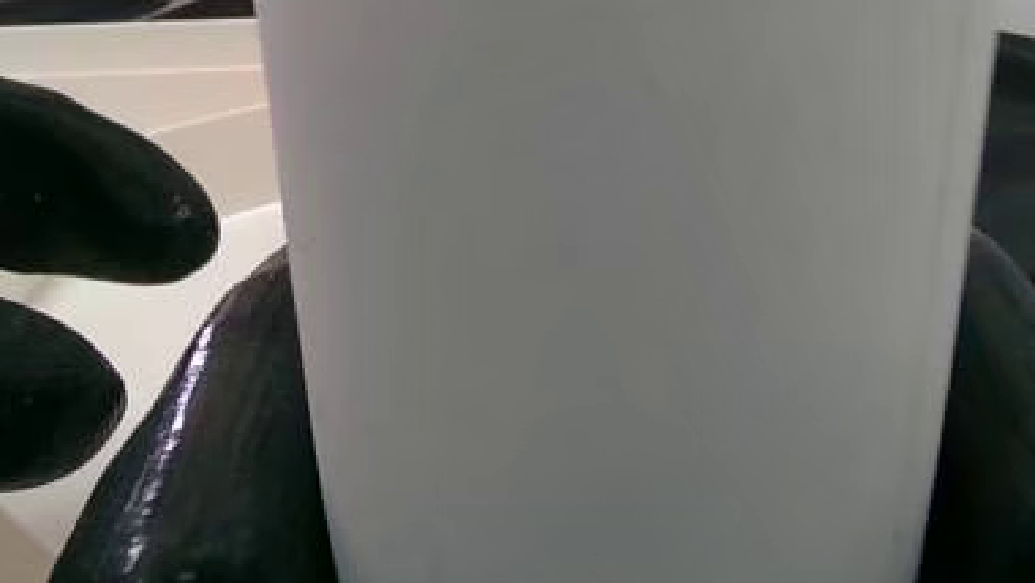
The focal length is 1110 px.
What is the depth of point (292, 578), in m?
0.06
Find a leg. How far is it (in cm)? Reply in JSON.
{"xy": [625, 143], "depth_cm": 5.2}
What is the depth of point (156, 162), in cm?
18.7
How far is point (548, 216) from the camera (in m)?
0.05
